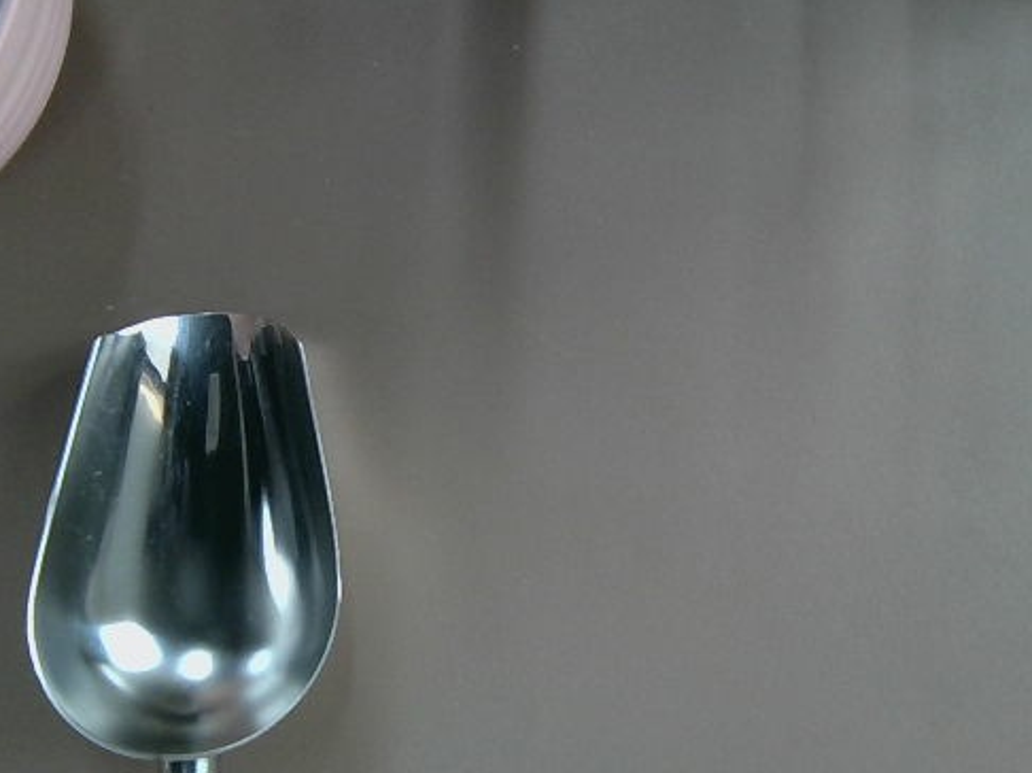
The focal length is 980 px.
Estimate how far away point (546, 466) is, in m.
0.36
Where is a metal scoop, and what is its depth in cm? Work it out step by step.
Position in the image: (185, 582)
Edges: (30, 592), (325, 655)
Apparent size = sqrt((325 - 30)^2 + (655 - 592)^2) = 302 px
True size: about 9.7 cm
Depth = focal length * true size / apparent size = 980 * 9.7 / 302 = 31.5 cm
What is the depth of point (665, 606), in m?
0.36
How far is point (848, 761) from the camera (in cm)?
36.5
